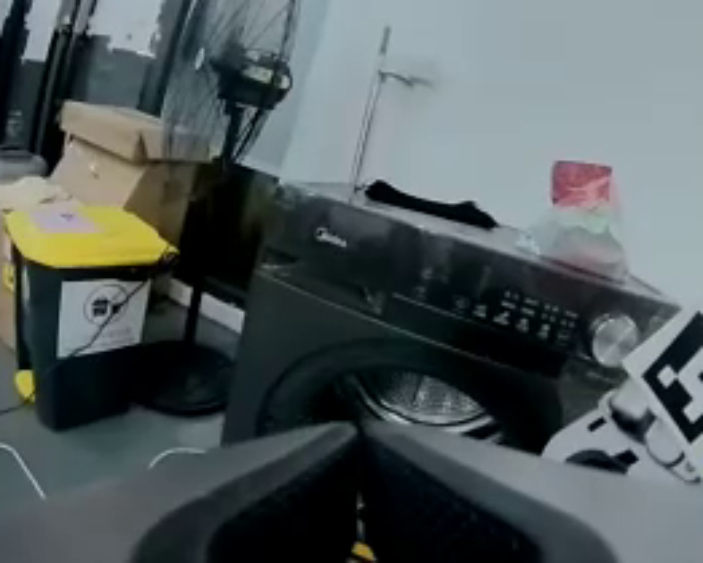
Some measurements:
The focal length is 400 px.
Checking the surface at (387, 9) against the surface at (331, 293), the farther from the camera turns out to be the surface at (387, 9).
Measured from the camera, the closer of the surface at (272, 65) and the surface at (430, 247) is the surface at (430, 247).
Between the surface at (682, 432) and the machine at (406, 328), the one closer to the camera is the surface at (682, 432).
From where the picture was taken, the surface at (87, 306) is about 35.7 inches away.
Measured in 3D, the distance from the machine at (406, 328) to the surface at (326, 282) is 4.9 inches.
The estimated depth of the surface at (326, 282) from the camera is 21.9 inches.
As the crow flies, the surface at (272, 65) to the surface at (331, 293) is 33.5 inches.
